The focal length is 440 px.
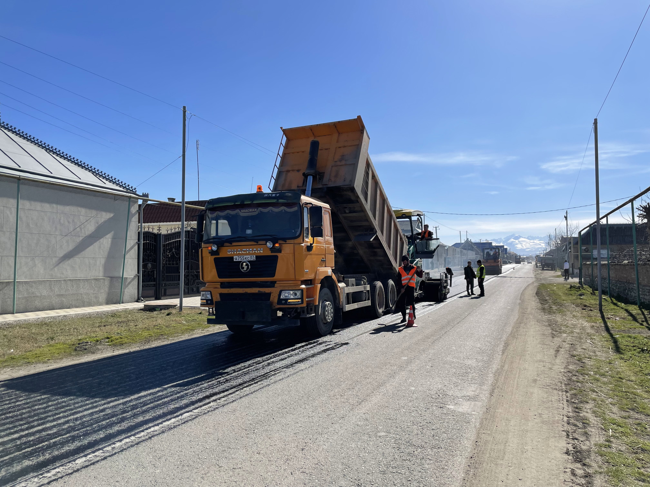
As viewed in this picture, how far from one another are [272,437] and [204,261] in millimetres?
5376

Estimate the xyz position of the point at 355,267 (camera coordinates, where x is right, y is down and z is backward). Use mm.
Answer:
(917, 715, -13039)

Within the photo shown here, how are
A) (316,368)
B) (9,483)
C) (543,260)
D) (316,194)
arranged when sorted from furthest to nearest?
(543,260), (316,194), (316,368), (9,483)

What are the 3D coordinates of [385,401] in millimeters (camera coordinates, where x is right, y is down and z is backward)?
(694, 1810, -4996)

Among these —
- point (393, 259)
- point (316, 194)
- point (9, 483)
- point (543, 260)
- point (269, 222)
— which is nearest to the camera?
point (9, 483)

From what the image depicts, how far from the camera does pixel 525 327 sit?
10422mm

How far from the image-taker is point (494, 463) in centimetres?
350

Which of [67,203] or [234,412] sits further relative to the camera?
[67,203]

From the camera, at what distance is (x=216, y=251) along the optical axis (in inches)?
340

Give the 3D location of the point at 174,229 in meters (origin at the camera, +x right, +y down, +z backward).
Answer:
(-8.03, -0.72, -23.23)

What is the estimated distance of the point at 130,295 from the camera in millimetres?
16547

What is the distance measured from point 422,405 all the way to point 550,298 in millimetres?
15382

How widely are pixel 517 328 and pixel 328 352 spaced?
202 inches

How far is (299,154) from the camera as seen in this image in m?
11.4

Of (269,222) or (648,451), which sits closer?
(648,451)

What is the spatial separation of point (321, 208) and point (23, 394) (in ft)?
18.2

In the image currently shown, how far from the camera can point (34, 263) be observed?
524 inches

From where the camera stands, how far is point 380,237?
1211cm

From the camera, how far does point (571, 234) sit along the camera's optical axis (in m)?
65.6

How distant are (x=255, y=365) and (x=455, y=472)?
4099mm

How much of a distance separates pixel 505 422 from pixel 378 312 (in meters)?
7.90

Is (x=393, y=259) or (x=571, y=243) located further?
(x=571, y=243)

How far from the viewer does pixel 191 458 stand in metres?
3.61
